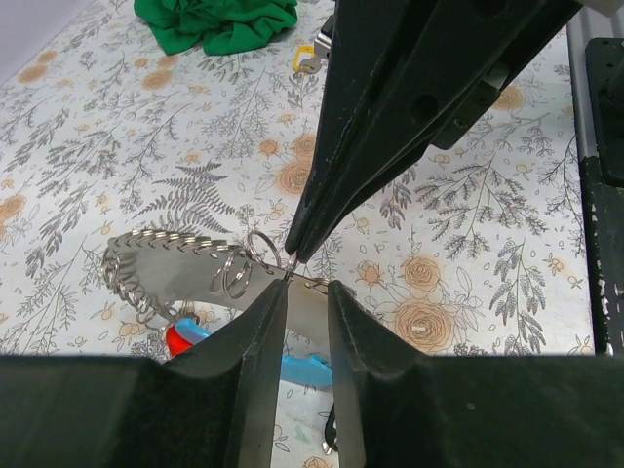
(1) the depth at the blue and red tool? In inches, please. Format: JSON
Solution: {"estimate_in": 9.2}
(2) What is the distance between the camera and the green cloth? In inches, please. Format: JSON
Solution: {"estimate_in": 19.5}
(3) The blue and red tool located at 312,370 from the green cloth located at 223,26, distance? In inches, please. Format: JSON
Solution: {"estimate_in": 18.2}
